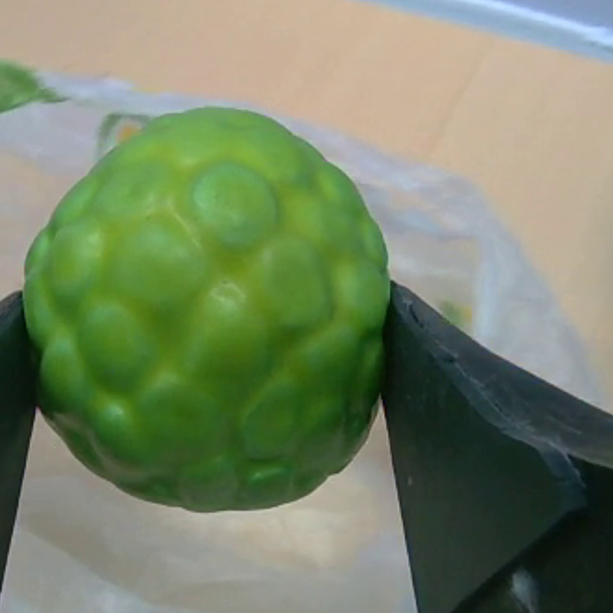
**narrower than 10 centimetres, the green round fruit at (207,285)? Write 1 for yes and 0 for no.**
1

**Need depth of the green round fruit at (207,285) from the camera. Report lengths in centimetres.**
11.3 centimetres

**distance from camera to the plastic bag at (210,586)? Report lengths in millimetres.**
327 millimetres

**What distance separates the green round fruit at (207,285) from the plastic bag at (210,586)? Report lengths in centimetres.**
26.6 centimetres

